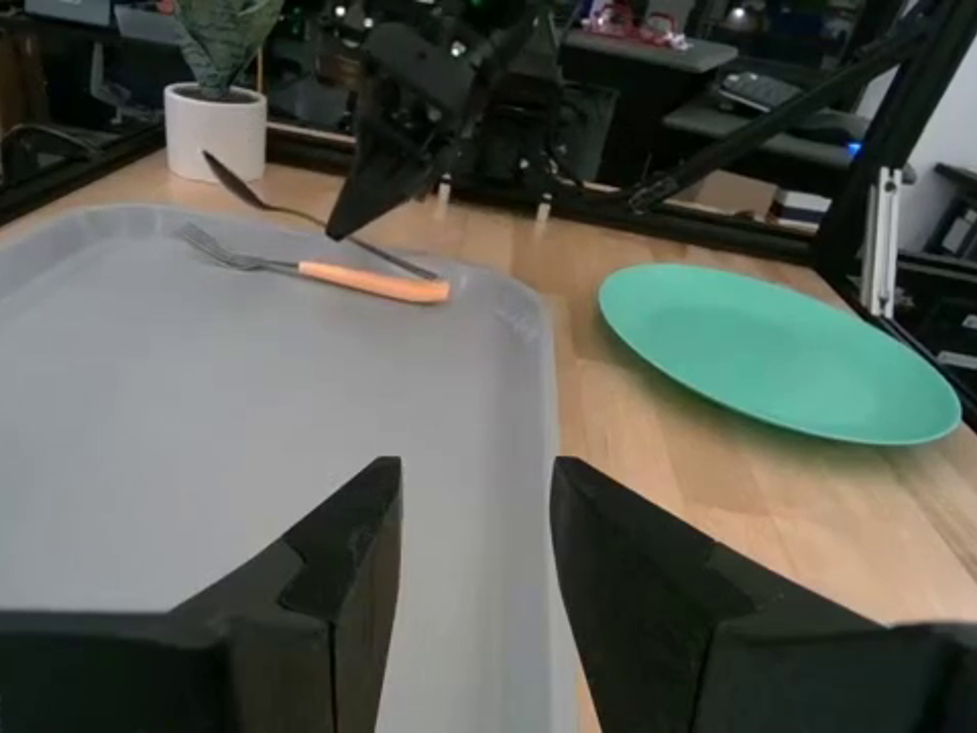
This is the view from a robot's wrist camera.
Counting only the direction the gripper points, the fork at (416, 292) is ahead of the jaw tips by 15.2 in.
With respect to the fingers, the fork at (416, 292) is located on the left.
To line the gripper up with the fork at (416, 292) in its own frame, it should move 0.4 in left and 2.2 in down.
